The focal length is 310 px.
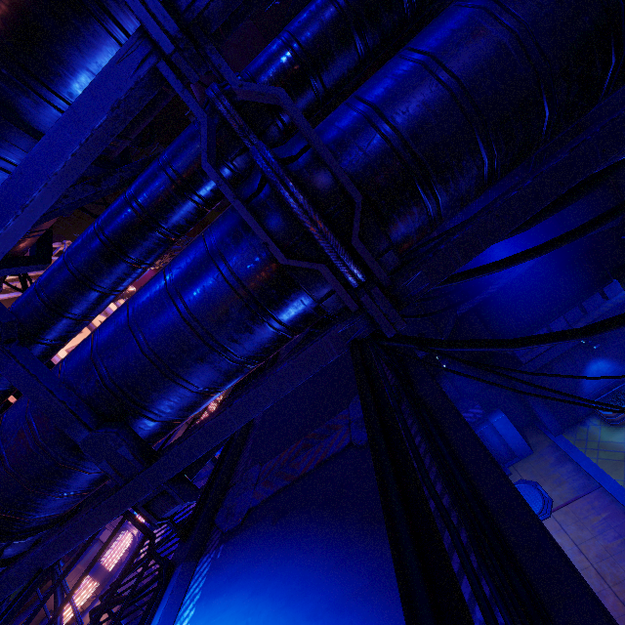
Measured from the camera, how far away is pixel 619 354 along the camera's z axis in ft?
46.8

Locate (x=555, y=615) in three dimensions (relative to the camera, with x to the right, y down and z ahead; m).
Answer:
(1.11, 1.39, 1.43)

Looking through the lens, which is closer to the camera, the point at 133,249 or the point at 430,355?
the point at 133,249

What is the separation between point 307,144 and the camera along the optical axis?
7.61 ft

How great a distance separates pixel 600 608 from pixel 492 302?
16.7m

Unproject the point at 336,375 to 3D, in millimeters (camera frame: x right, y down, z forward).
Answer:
(444, 1168, 5793)

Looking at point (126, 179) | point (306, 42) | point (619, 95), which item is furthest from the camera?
point (619, 95)

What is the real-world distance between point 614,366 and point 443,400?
17.0 m

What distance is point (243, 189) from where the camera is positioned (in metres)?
2.50

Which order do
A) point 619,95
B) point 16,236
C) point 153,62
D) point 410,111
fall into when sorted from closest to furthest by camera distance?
point 153,62 → point 410,111 → point 16,236 → point 619,95

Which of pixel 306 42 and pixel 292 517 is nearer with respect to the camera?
pixel 306 42

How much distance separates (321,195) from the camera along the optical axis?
2201mm

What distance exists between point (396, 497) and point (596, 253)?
17444 mm

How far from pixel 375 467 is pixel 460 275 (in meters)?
2.79

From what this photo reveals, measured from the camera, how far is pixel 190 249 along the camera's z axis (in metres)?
2.71

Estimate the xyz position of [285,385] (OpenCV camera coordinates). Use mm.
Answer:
(-204, 552, 2369)

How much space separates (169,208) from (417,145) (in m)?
2.34

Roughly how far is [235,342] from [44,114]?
235 centimetres

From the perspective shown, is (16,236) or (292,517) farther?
(292,517)

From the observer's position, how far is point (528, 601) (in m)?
1.46

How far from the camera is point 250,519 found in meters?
3.92

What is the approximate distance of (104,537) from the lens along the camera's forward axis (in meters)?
16.3

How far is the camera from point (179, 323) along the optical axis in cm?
257
